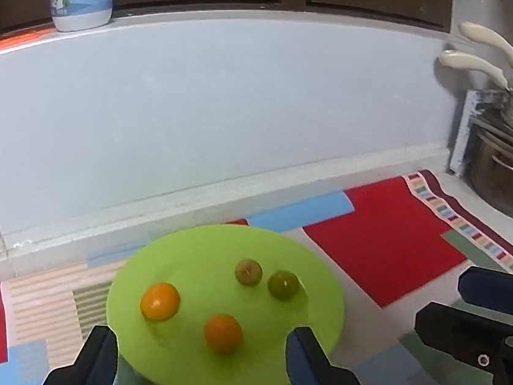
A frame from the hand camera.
The small orange fruit at (160,302) sits toward which compass direction, west or east, if this photo was taken with the camera level and looking north?
west
Of the right or left border of the picture, which does the small orange fruit at (160,302) sit away from?
right
The green plate at (170,352) is bigger than the small orange fruit at (160,302) in real life: true or false?
true
If a label said the small orange fruit at (160,302) is longer than the green plate at (170,352), would the label be inaccurate?
yes
